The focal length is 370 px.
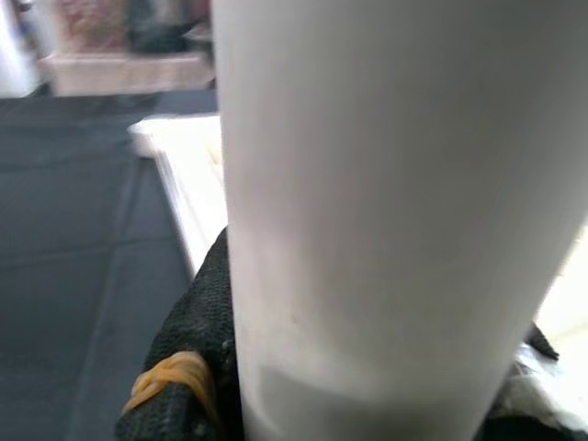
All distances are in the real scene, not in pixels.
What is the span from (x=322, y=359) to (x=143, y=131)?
0.459m

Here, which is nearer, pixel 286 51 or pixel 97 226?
pixel 286 51

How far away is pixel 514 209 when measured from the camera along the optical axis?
0.051 m

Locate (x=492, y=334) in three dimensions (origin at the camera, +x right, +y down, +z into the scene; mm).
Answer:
(32, 20, 61)

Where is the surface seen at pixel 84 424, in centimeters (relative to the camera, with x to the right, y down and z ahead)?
(-11.1, 10.9, 19.3)

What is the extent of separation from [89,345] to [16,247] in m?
0.148

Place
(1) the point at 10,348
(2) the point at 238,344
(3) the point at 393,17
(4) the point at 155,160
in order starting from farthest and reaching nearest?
(4) the point at 155,160 → (1) the point at 10,348 → (2) the point at 238,344 → (3) the point at 393,17

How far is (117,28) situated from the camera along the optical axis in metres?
1.137

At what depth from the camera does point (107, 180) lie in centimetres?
42.4

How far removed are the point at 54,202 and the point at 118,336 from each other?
0.214 m

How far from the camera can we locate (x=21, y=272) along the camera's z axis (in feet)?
0.961

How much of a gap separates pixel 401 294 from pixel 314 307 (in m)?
0.014

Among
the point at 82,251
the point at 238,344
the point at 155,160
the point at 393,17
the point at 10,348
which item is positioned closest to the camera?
the point at 393,17

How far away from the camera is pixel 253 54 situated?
5.1 centimetres

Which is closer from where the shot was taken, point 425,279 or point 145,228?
point 425,279

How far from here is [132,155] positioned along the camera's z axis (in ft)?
1.570

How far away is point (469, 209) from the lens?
0.167 feet

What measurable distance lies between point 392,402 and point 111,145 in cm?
53.1

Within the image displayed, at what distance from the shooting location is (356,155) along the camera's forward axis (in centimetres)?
5.0

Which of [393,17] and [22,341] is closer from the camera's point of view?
[393,17]

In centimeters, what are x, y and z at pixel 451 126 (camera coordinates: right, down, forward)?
(2.0, -1.1, 4.8)

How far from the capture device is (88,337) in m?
0.240
